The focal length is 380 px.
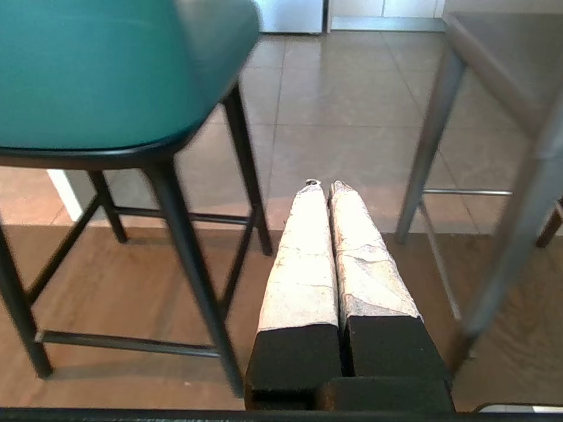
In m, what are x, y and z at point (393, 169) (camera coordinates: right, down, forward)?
(0.372, -0.137, 1.246)

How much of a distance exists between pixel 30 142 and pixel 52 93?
0.234 feet

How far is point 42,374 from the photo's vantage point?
2.425 ft

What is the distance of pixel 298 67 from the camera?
1.897 meters

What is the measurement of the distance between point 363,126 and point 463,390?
100.0 centimetres

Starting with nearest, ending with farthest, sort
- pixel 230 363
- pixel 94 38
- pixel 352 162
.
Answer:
1. pixel 94 38
2. pixel 230 363
3. pixel 352 162

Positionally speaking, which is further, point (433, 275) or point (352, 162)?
point (352, 162)

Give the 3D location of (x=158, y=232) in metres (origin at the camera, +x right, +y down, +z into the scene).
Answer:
(-0.332, 0.058, 1.041)

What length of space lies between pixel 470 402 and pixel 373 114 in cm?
111.5

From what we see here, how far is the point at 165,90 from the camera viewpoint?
349 millimetres

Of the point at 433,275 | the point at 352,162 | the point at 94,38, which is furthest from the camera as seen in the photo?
the point at 352,162

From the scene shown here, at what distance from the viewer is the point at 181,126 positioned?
38.7 cm

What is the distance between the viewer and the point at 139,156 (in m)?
0.386

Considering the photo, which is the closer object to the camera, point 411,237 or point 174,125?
point 174,125

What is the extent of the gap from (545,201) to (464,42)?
0.977 ft

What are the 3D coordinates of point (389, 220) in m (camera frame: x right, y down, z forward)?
(0.309, 0.026, 1.072)

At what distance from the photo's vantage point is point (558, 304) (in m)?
0.846

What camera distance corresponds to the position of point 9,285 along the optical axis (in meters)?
0.597

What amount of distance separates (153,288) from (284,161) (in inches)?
24.18

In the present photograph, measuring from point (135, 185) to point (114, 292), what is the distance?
399 mm

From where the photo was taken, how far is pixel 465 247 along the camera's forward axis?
98.4 centimetres

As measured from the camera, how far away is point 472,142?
4.427ft
